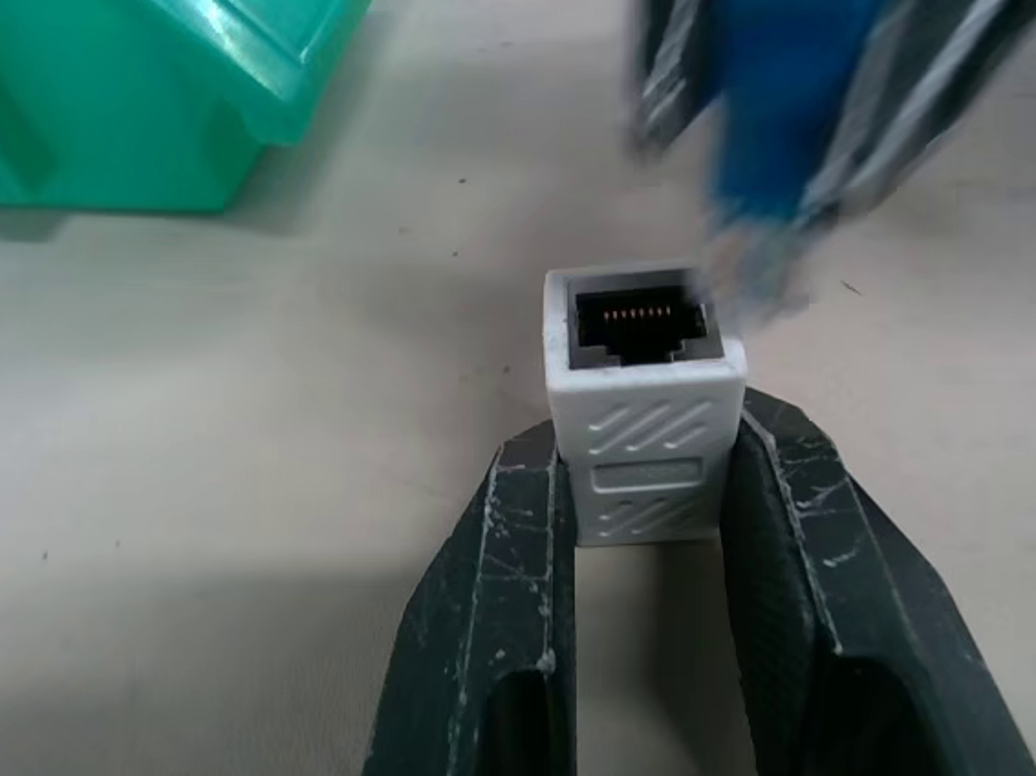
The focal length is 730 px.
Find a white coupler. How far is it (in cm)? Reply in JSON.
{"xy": [643, 401], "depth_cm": 7.6}
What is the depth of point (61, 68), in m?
0.108
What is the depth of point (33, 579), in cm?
9.4
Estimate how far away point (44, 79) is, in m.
0.110
